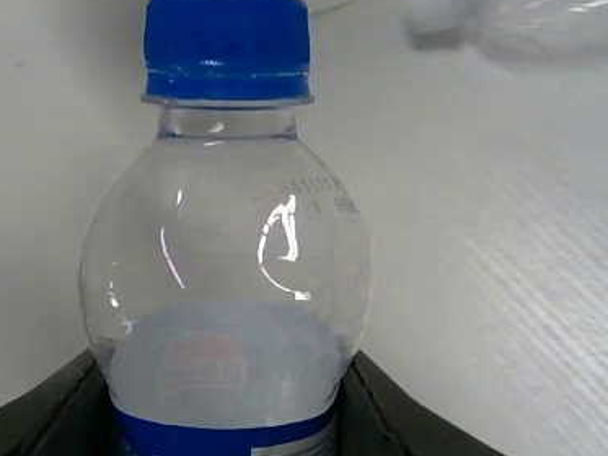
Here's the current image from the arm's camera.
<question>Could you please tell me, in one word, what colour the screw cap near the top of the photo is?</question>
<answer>Blue</answer>
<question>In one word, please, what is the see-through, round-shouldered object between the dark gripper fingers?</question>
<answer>Bottle</answer>
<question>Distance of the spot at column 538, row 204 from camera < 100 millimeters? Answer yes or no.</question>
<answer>No</answer>
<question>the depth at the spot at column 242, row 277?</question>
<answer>107 millimeters</answer>
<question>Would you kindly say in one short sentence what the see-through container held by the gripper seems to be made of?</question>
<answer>It seems to be made of clear plastic.</answer>
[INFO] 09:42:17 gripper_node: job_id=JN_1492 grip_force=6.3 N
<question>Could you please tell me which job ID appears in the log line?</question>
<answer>The job ID is JN_1492.</answer>
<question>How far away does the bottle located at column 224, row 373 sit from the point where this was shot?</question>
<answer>109 millimeters</answer>
